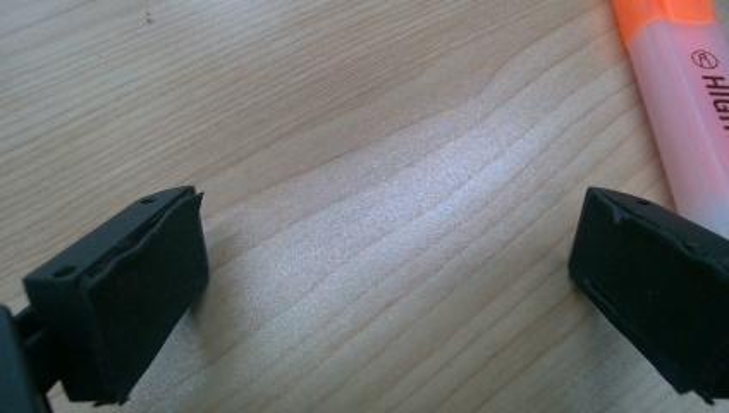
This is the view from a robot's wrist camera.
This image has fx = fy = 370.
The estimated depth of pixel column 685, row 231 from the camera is 6.5 cm.
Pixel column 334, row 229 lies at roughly 10.1 cm from the camera.
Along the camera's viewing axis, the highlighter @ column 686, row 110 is 10.3 cm out.
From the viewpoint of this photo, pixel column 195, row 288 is 8.3 cm away.
